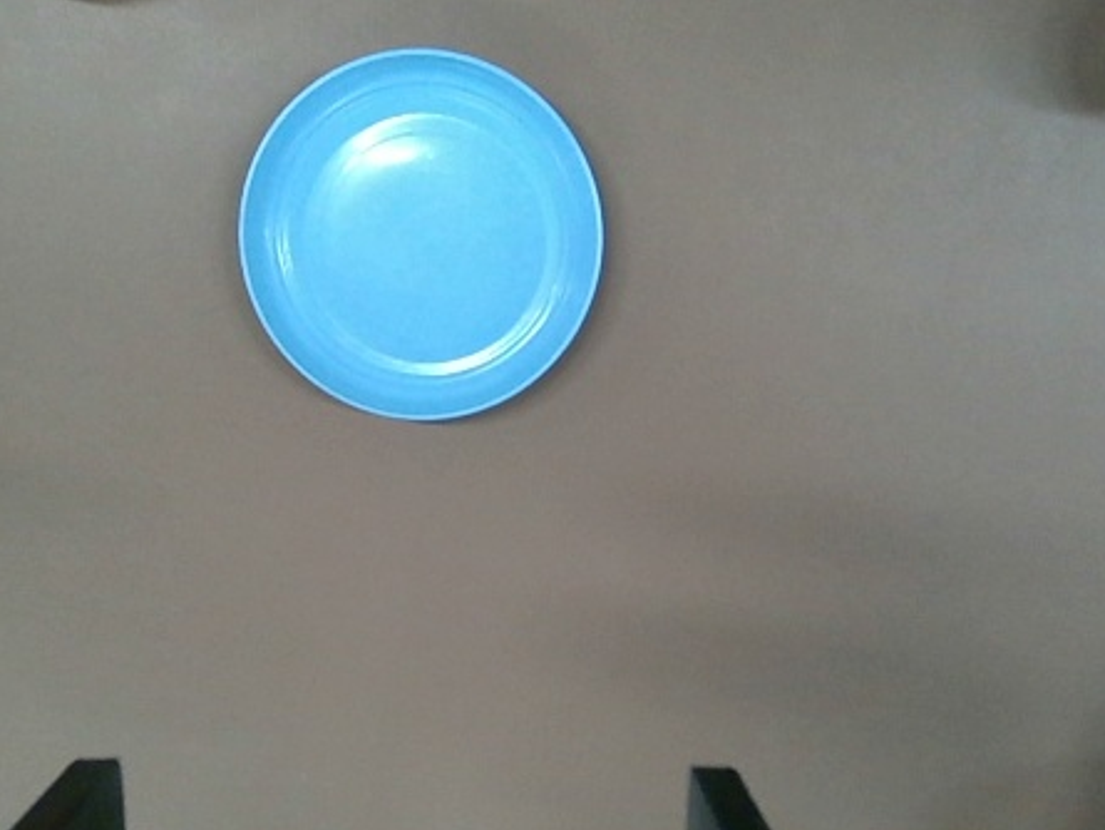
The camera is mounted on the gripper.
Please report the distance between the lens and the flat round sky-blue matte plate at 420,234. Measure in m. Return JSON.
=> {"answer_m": 0.54}
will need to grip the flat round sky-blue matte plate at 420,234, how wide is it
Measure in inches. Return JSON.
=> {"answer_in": 8}
